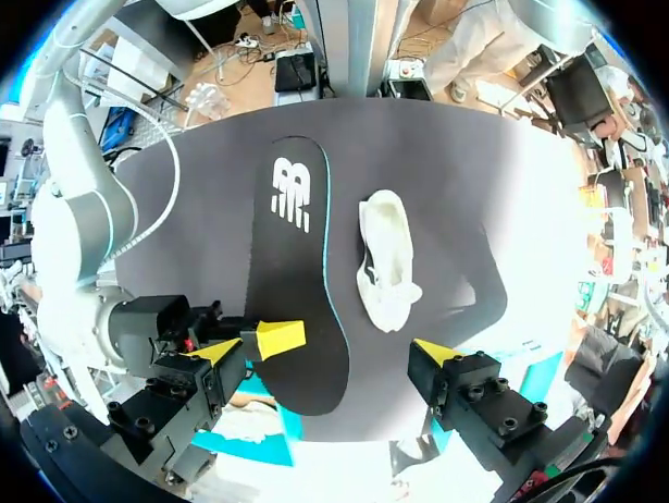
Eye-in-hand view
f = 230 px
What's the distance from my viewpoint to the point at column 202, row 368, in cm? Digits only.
6.4
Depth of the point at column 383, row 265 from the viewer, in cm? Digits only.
39.1
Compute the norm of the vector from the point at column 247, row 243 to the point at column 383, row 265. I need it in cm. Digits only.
31.4
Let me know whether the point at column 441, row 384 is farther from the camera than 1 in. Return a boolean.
True
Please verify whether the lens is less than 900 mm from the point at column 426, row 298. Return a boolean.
True
